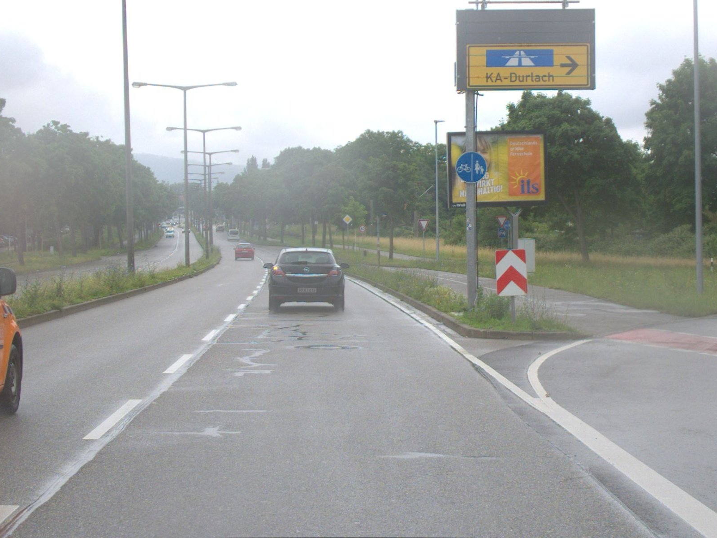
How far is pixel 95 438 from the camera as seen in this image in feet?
38.2

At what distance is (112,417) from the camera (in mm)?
13242

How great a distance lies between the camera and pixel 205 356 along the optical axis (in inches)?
793

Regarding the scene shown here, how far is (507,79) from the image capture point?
28770mm

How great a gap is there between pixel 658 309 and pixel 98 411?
22096 millimetres

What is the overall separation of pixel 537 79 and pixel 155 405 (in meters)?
16.1

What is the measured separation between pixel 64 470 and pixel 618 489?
3.61m

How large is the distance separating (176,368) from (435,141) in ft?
38.8

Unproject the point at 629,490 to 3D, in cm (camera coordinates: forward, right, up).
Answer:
(968, 170, -138)

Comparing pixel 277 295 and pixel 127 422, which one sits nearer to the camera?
pixel 127 422

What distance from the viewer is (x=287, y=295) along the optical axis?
33.1m

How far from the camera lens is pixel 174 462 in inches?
417

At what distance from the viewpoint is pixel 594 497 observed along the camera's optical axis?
9.40 meters

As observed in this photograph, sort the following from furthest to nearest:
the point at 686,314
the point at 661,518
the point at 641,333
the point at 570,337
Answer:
the point at 686,314 → the point at 641,333 → the point at 570,337 → the point at 661,518

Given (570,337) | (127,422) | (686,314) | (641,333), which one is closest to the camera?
(127,422)

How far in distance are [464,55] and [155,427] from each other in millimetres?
17477

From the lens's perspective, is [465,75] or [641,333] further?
[465,75]

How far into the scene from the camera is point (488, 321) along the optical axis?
84.4 feet

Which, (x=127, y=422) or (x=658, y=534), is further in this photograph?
(x=127, y=422)

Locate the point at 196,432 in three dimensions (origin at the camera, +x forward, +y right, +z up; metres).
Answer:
(12.20, -1.29, -1.29)

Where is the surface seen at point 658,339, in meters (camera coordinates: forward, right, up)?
(25.74, 5.01, -1.17)

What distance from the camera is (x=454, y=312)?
30.9 m

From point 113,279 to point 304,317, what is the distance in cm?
936
